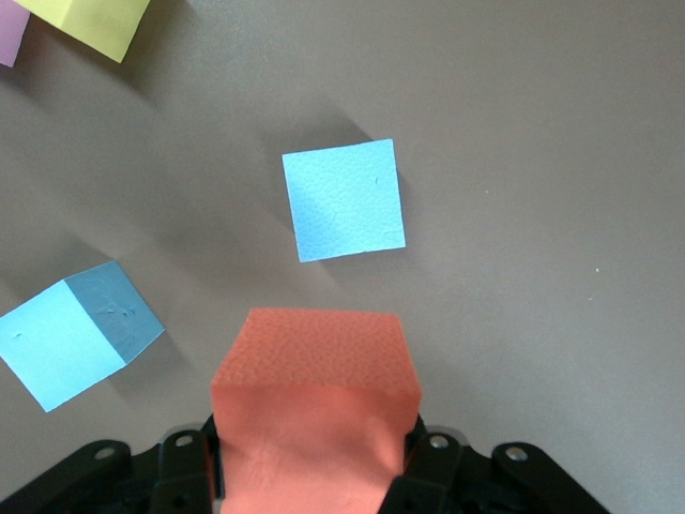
| pixel <326, 297> depth | 29.8 cm |
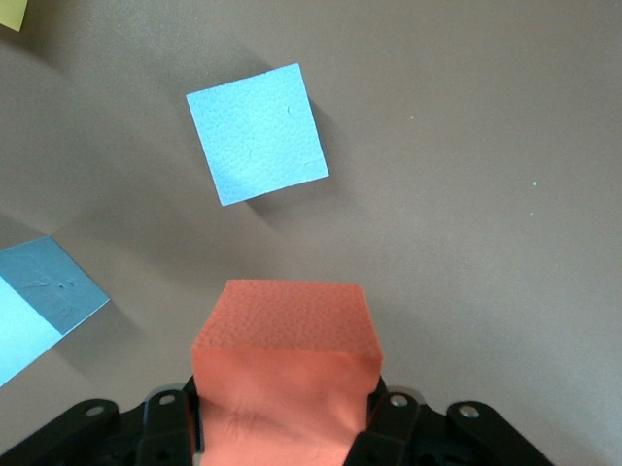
| pixel <440, 20> depth | 24.3 cm |
